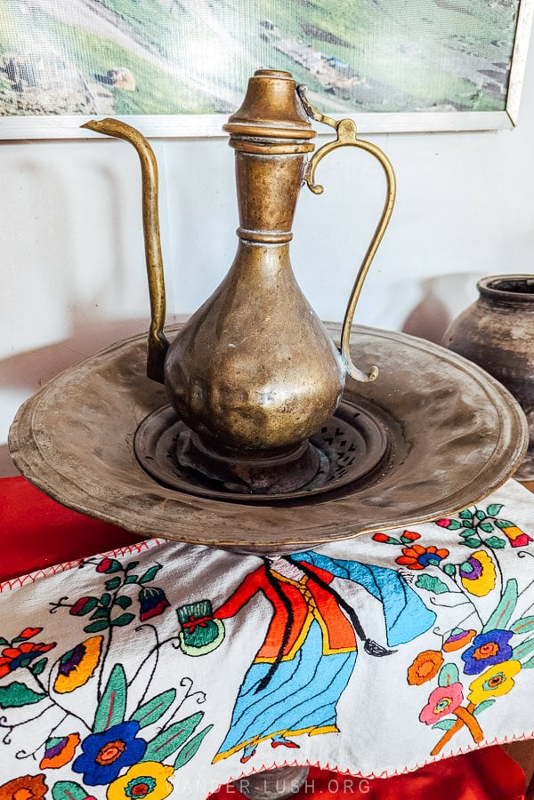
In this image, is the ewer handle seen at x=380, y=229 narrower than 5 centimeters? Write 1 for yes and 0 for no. 0
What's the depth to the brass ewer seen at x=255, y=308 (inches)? ~24.5 inches.
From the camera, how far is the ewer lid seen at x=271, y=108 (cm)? ~58.7 centimeters.
